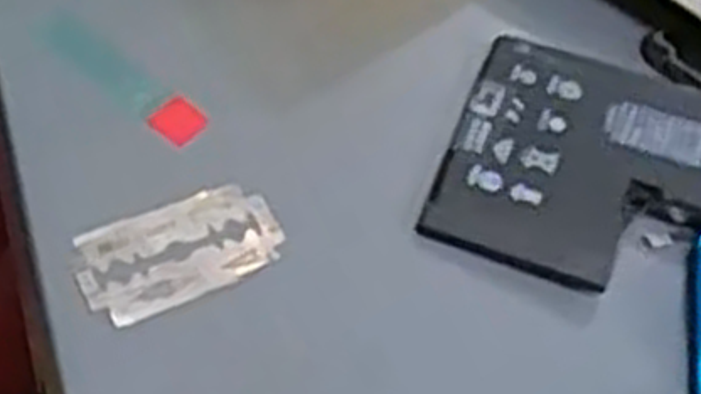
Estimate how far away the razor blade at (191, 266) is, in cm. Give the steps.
Edges: (79, 292), (276, 218)
Actual size ≈ 4.2 cm
Size in the image = √((276 - 79)² + (292 - 218)²) = 210 px
Focal length ≈ 1330 px
Distance = focal length · actual size / size in the image = 1330 · 4.2 / 210 = 26.6 cm
